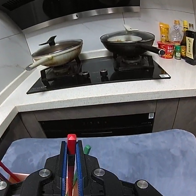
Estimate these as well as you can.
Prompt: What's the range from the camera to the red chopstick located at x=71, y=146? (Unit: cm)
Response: 10.8 cm.

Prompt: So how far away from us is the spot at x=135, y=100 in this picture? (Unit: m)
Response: 0.571 m.

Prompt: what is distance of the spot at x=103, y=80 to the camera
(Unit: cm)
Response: Somewhere near 67.7 cm.

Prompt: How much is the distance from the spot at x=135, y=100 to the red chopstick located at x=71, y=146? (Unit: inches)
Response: My estimate is 19.5 in.

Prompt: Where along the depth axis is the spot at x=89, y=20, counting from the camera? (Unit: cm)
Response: It's roughly 92.2 cm from the lens.

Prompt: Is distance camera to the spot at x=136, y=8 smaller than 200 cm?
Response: Yes

